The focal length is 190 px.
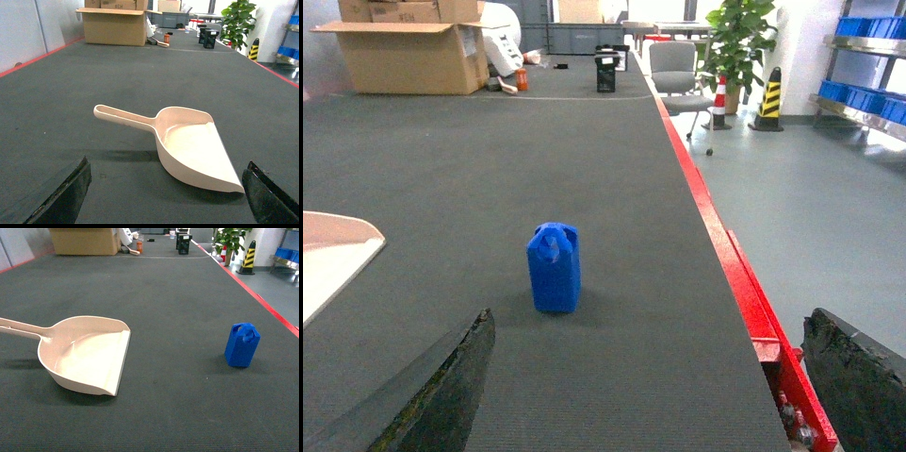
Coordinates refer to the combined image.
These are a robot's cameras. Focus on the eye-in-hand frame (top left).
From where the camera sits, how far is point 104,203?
30.0 centimetres

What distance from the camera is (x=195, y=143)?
43.7cm

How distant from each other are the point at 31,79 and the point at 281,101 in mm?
965

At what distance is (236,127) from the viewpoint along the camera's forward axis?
511 millimetres

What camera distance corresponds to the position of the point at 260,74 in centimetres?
97.5

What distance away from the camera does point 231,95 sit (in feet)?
2.326

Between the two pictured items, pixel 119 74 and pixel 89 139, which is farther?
pixel 119 74

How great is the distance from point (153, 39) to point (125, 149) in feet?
4.583

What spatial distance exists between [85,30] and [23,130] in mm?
1195

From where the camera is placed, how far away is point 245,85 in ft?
2.671

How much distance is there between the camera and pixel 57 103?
589mm

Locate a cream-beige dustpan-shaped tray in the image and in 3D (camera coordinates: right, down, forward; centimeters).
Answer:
(186, 148), at (7.5, 7.3, 41.9)

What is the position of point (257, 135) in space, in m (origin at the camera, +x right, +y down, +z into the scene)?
(0.266, 0.051, 0.479)

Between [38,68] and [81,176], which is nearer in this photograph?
[81,176]

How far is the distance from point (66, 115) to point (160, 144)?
0.330m

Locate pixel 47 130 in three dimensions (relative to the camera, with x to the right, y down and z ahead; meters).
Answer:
(-0.263, 0.035, 0.461)

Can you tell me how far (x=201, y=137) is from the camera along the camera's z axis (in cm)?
45.5
